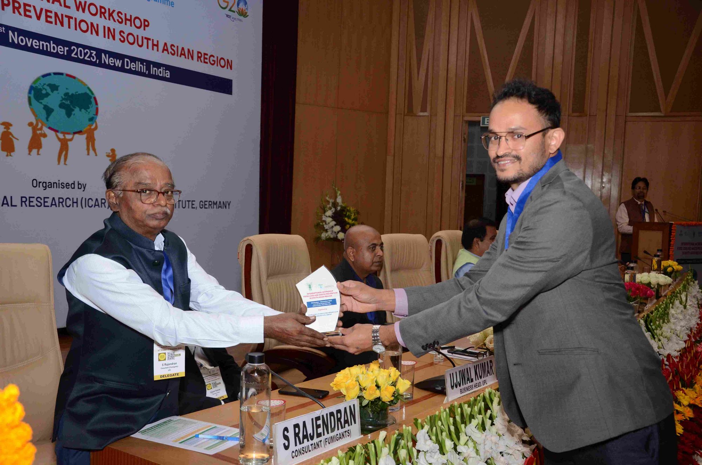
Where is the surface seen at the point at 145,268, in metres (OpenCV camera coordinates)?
(-0.68, 0.12, 1.99)

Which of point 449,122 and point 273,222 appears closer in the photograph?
point 273,222

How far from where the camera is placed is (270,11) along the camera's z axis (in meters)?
7.14

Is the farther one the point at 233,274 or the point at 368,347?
the point at 233,274

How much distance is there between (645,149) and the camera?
28.2 ft

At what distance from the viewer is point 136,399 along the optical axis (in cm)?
180

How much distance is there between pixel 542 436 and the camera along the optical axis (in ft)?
4.56

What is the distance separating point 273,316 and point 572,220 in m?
1.06

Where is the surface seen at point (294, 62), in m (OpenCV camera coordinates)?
(-0.73, -2.19, 7.75)

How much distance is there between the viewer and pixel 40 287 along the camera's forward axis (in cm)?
202

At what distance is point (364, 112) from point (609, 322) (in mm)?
7862

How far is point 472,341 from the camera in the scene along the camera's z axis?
2.70m

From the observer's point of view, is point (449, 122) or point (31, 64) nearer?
point (31, 64)

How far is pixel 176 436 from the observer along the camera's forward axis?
5.24ft

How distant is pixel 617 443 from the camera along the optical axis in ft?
4.48

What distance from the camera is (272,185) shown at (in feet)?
24.8

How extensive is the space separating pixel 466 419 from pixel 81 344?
119cm

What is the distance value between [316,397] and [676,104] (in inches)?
329

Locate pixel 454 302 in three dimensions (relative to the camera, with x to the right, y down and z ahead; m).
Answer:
(0.28, 0.19, 1.62)

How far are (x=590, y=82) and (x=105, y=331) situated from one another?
27.5ft

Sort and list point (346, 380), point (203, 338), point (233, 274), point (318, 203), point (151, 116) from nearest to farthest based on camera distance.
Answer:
point (346, 380) < point (203, 338) < point (151, 116) < point (233, 274) < point (318, 203)

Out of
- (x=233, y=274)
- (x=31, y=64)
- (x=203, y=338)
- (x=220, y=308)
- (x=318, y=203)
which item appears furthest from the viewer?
(x=318, y=203)

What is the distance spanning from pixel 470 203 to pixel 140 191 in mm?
8329
